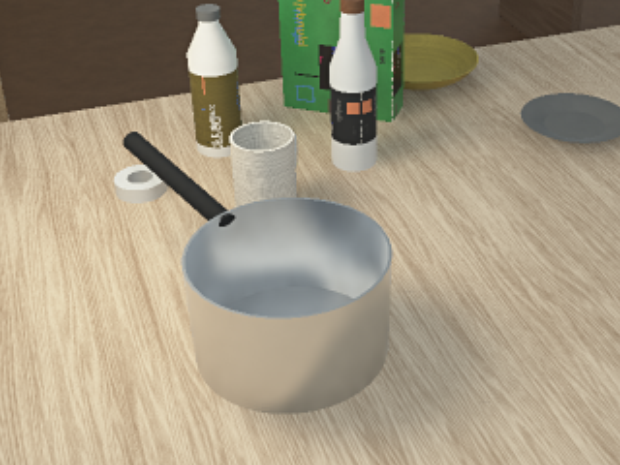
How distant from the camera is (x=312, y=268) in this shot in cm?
108.0

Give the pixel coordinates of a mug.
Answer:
[264,167]

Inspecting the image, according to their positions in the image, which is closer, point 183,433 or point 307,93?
point 183,433

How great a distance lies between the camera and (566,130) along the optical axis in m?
1.37

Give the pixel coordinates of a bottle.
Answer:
[214,84]

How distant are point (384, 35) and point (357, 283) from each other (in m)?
0.44

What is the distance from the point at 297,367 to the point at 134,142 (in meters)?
0.34

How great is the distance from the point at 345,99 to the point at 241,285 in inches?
12.15

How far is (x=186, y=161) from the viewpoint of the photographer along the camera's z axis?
1.34 m

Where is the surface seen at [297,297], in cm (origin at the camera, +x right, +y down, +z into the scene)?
(-1.3, 6.9, 108.0)

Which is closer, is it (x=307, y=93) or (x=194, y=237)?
(x=194, y=237)

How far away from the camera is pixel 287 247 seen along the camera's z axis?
1068mm

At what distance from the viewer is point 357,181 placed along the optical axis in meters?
1.28

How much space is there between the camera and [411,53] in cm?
159.1

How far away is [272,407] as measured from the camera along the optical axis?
937mm

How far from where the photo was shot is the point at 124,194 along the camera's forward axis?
125.6 centimetres

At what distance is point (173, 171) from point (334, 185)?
0.28 m

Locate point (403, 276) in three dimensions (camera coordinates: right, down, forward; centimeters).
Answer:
(10.5, 4.9, 111.0)

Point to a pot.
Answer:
(281, 278)
